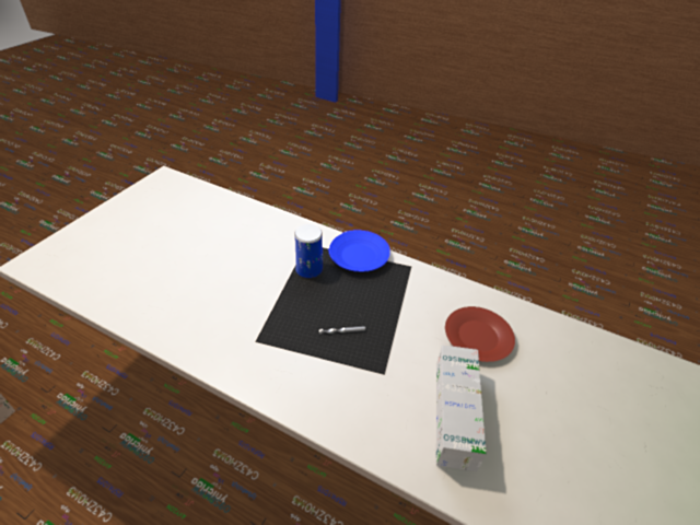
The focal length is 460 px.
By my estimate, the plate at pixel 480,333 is 40.6 in from the camera.
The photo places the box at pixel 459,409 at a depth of 32.2 in.
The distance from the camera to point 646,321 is 85.7 in.
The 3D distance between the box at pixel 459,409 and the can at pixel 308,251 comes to 18.8 in.
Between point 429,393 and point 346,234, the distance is 19.2 in.
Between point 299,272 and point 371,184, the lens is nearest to point 299,272.
